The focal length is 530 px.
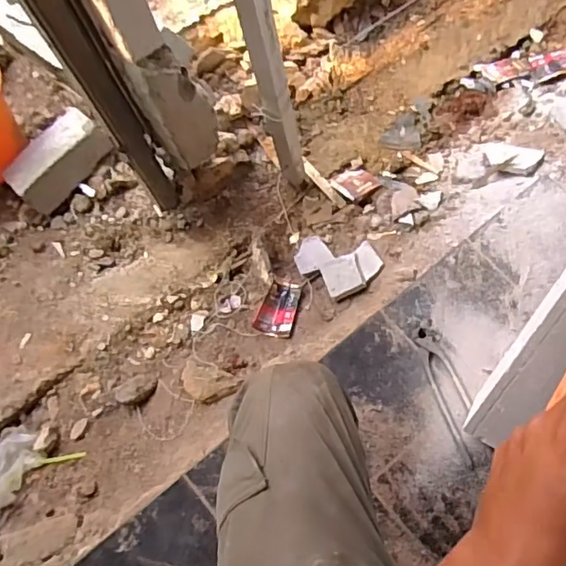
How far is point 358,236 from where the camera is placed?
3.415 ft

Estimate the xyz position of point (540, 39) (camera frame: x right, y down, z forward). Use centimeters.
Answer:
(59.0, -54.1, 120.7)

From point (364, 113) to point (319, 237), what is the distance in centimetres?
31.5

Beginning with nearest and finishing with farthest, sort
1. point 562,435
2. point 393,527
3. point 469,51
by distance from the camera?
point 562,435 → point 393,527 → point 469,51

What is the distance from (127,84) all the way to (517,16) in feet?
2.95

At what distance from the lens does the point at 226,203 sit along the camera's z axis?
1150 millimetres

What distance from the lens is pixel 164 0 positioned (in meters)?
1.20

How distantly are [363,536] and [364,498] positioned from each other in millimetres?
41

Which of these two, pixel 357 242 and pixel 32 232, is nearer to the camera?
pixel 357 242

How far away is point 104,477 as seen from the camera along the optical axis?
0.92m

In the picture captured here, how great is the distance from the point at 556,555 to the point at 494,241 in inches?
28.18

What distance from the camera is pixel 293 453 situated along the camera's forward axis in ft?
1.67

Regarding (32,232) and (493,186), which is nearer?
(493,186)

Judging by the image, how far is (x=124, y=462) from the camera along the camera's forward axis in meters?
0.93

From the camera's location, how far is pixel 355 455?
0.53m

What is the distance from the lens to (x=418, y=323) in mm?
844

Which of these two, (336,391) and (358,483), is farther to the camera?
(336,391)

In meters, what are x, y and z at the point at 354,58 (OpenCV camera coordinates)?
(0.169, -0.476, 1.220)

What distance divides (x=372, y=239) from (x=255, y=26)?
0.41m

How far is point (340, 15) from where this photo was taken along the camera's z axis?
1.23 metres

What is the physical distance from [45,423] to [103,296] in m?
0.26

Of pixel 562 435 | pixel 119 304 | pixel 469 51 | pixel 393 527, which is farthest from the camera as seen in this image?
pixel 469 51

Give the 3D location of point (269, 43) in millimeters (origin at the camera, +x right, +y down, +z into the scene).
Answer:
(-7, -325, 801)
